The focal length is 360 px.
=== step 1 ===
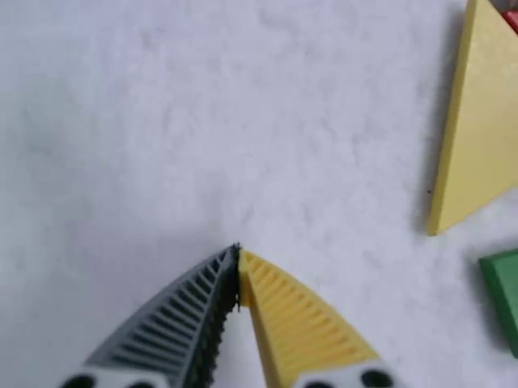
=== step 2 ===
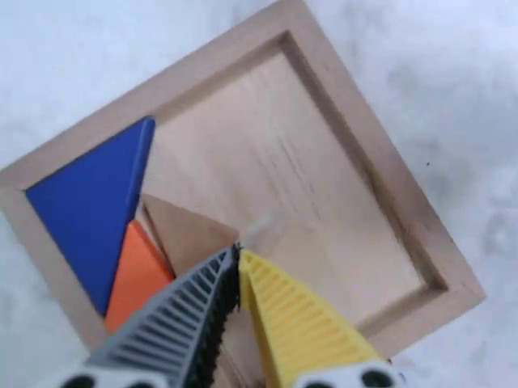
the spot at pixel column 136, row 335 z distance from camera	8.5 centimetres
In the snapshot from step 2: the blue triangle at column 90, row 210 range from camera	12.8 centimetres
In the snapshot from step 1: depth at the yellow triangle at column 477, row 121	12.9 centimetres
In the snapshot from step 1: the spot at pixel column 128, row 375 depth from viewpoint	7.5 centimetres
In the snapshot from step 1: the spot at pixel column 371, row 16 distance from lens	14.4 centimetres
